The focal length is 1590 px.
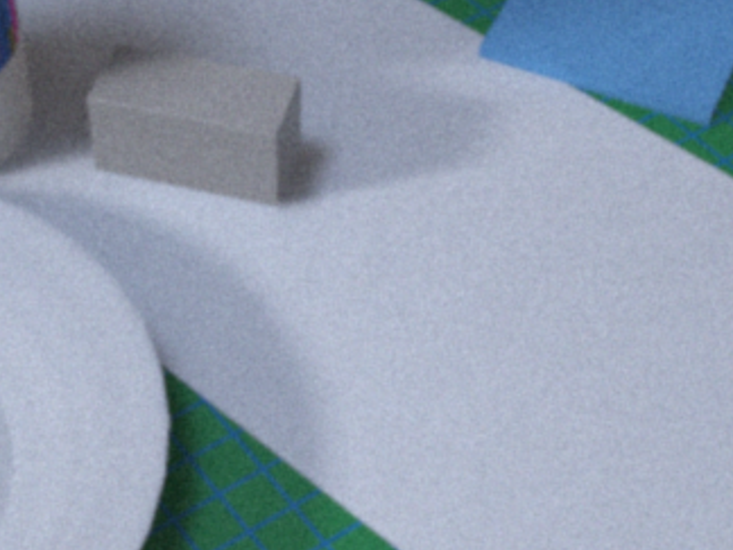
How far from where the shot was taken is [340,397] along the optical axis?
0.536 meters

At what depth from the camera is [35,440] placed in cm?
51.1

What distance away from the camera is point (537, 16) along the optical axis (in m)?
0.664

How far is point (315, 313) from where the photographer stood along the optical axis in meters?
0.560

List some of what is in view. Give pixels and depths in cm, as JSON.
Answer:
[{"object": "tile", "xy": [630, 19], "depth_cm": 66.5}, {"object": "block", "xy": [195, 123], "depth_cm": 57.2}]

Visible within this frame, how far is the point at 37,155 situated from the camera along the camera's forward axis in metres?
0.609

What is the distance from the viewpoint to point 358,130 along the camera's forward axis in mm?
624

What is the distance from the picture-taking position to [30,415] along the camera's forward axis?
0.517 metres
